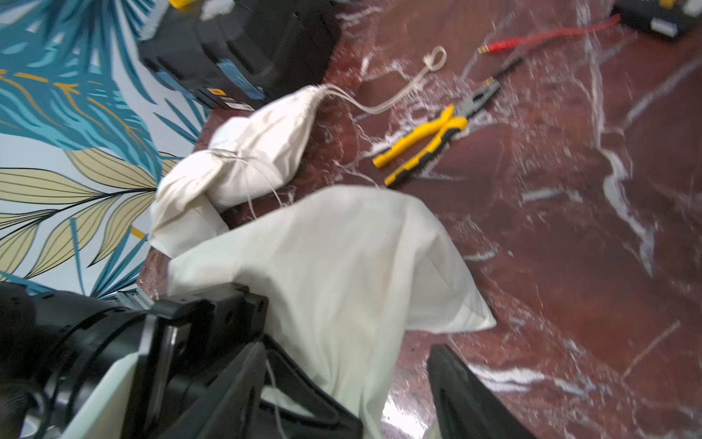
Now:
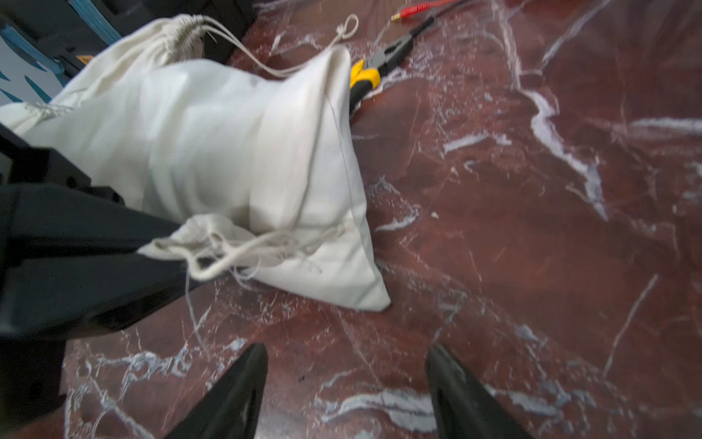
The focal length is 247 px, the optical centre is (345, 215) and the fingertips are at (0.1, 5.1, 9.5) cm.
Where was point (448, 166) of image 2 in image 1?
[524, 214]
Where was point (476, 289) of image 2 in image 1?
[538, 312]
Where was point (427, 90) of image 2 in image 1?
[510, 138]
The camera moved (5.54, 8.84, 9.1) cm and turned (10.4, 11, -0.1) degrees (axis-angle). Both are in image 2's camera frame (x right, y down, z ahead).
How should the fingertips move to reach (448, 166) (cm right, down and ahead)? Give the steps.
In image 1: (524, 214)
Lens distortion: small
Without the rotation = (524, 214) rotated by (-10.4, -11, 0.1) degrees = (462, 257)
Disparity in y = 257 - 166 = 91 px
Pixels from centre = 257 - 215 = 42 px
Depth = (focal length · move down - pixels from centre · move ahead) / disparity = (247 · 8.84 - 42 · 9.1) / 91 = (2183.48 - 382.2) / 91 = 1801.28 / 91 = 19.8 cm
Right of the camera ≈ 8.3 cm
Down from the camera ≈ -3.7 cm
From the fingertips = (right, down, depth) - fingertips = (8.3, -3.7, 19.8) - (0.1, 5.1, 9.5) = (8.2, -8.8, 10.3) cm
If I closed now, would that point be between the fingertips? no
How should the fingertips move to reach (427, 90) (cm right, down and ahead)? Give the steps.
In image 1: (510, 138)
Lens distortion: small
Without the rotation = (510, 138) rotated by (-10.4, -11, 0.1) degrees = (444, 190)
Disparity in y = 190 - 90 = 100 px
Pixels from centre = 190 - 215 = -25 px
Depth = (focal length · move down - pixels from centre · move ahead) / disparity = (247 · 8.84 - (-25) · 9.1) / 100 = (2183.48 - (-227.5)) / 100 = 2410.98 / 100 = 24.1 cm
Right of the camera ≈ 8.0 cm
Down from the camera ≈ -11.4 cm
From the fingertips = (right, down, depth) - fingertips = (8.0, -11.4, 24.1) - (0.1, 5.1, 9.5) = (7.9, -16.5, 14.6) cm
If I closed now, would that point be between the fingertips? no
